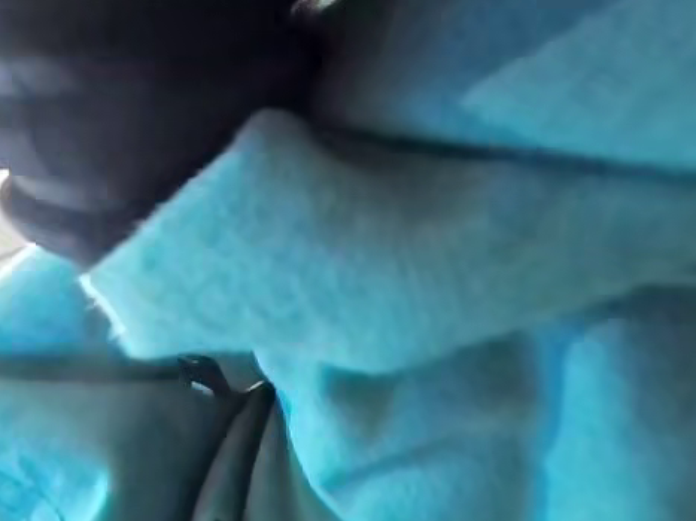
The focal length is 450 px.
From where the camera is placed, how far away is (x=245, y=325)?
6.5 cm

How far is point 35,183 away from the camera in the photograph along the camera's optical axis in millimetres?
63

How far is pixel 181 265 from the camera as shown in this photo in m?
0.061

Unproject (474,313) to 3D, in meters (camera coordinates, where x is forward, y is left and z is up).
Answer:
(0.064, -0.018, -0.007)

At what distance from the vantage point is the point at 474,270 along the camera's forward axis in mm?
62

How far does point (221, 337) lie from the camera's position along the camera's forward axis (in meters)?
0.068

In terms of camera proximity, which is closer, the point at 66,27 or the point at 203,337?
the point at 66,27

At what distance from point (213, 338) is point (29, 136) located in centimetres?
3.7

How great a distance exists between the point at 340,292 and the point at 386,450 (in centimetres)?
2.8

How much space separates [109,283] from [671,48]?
0.083 m

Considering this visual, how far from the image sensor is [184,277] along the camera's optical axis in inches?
2.43

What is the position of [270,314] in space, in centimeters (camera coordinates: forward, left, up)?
(6.4, 1.1, -0.8)

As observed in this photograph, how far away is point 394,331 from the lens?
6.4 cm

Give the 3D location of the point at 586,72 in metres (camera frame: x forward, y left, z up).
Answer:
(0.056, -0.030, 0.024)

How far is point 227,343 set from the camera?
0.069 meters

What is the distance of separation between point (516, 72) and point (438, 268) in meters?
0.026

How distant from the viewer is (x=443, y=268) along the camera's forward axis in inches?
2.35

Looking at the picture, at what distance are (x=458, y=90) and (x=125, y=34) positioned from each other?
0.128ft
